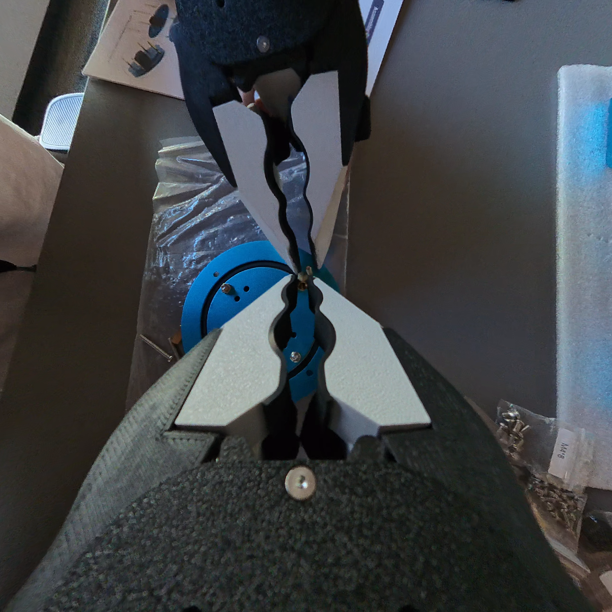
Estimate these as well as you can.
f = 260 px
(1) Could you estimate how far the point at (3, 351) is from the camera, in inches?
Solution: About 10.0in.
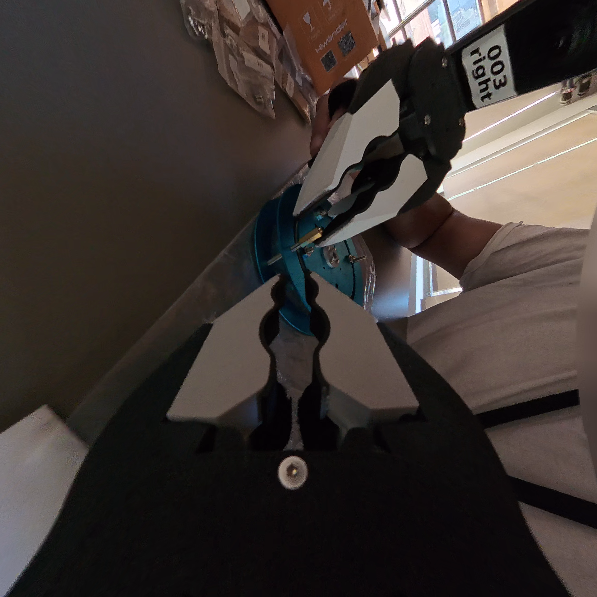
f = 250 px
(2) Could you estimate how far the point at (154, 530) is from the camera, in inches?
Solution: About 1.7in.
